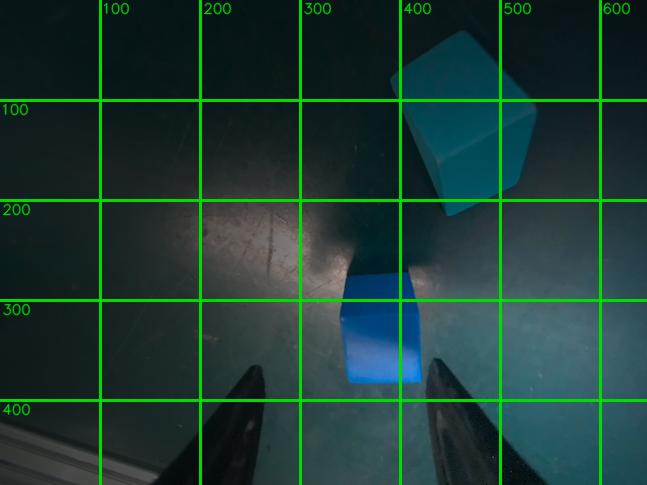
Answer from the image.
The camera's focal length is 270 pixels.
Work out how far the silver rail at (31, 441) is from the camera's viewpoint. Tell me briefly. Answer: Roughly 22.1 cm.
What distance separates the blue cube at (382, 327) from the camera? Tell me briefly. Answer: Around 10.3 cm.
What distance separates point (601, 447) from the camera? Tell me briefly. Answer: 14.3 cm or so.
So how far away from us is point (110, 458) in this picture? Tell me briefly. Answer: Depth: 21.4 cm.
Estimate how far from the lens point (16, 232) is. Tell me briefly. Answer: 15.3 cm from the camera.
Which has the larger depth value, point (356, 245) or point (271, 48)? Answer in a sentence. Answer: Point (356, 245) is further.
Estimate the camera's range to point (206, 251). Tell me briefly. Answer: Looks like 13.9 cm.
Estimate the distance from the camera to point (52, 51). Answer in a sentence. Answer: Point (52, 51) sits about 11.6 cm away.
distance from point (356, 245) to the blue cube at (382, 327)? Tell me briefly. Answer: About 3.7 cm.
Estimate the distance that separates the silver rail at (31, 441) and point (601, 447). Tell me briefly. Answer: roughly 36.8 cm
